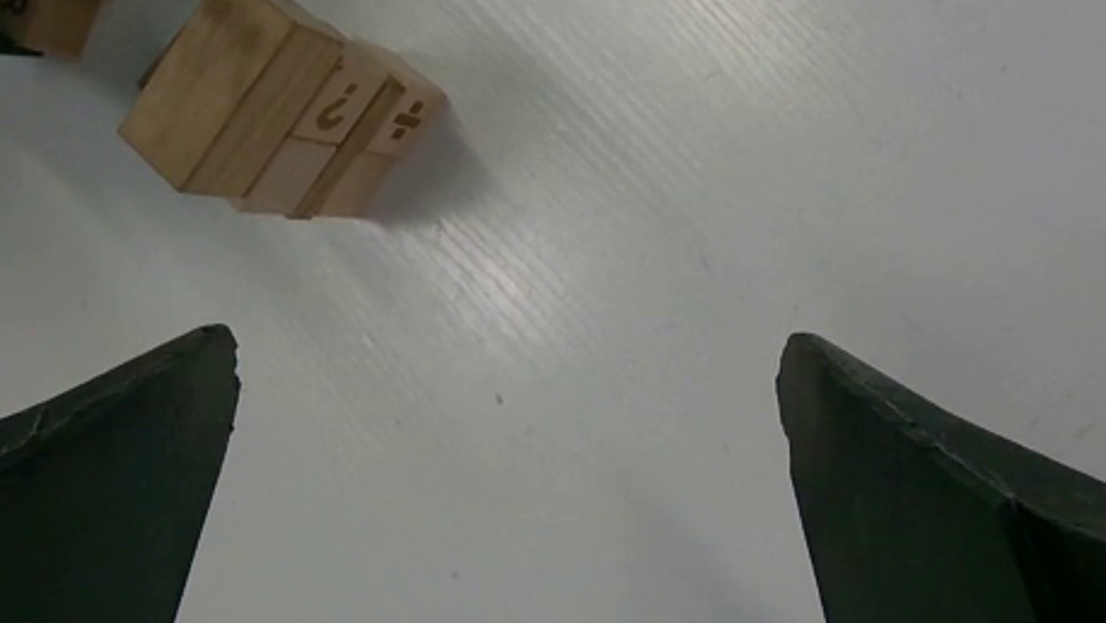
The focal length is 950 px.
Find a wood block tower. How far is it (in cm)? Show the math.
Position in the image: (264, 112)
Opposite edges: (235, 201), (330, 28)
Size in the image = √((330 - 235)² + (201 - 28)²) = 197 px
Actual size ≈ 6.1 cm
Depth = focal length · actual size / size in the image = 950 · 6.1 / 197 = 29.4 cm
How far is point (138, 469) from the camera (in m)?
0.115
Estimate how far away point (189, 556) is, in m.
0.130
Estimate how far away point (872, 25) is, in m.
0.307
